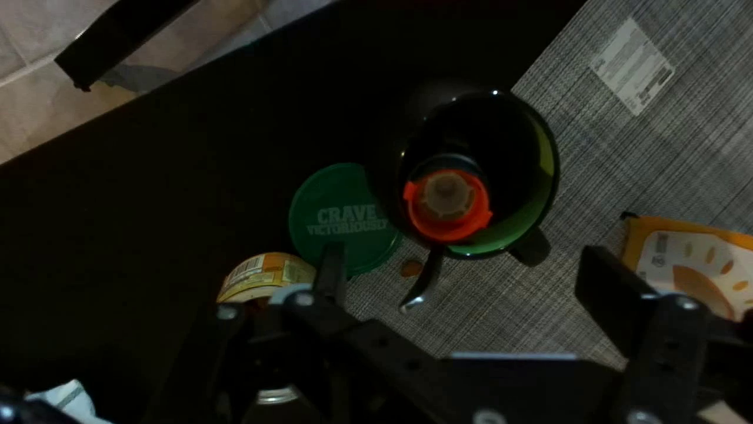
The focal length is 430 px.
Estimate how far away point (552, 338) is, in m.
0.414
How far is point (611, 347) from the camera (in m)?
0.428
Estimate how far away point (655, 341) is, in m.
0.093
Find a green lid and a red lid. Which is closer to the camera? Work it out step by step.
Green lid: at (336, 212), depth ~ 33.4 cm
Red lid: at (445, 198), depth ~ 21.5 cm
Compare the depths: 21.5 < 33.4
Closer: red lid
